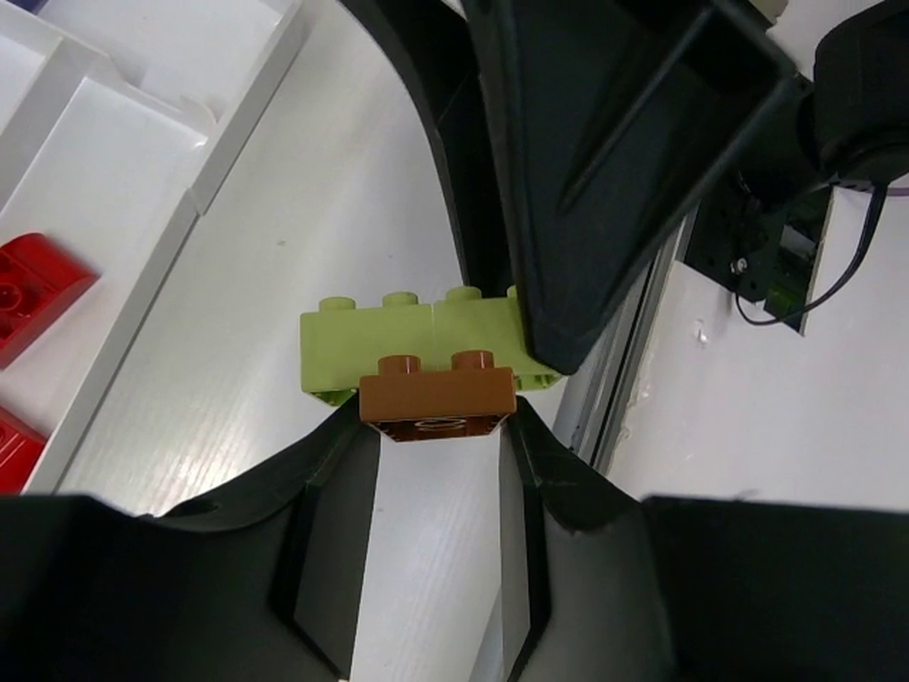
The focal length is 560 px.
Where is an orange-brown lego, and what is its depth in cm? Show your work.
Pixel: (412, 404)
Edge pixels: (359, 400), (514, 391)
Span in pixels = sqrt((514 - 359)^2 + (400 - 391)^2) = 155 px
True span: about 3.2 cm
Distance = focal length * true span / span in pixels = 560 * 3.2 / 155 = 11.6 cm
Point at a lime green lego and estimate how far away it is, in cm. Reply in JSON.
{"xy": [345, 337], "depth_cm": 13.2}
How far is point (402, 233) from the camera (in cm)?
33.8
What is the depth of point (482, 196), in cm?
15.8
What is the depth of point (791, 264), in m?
0.43
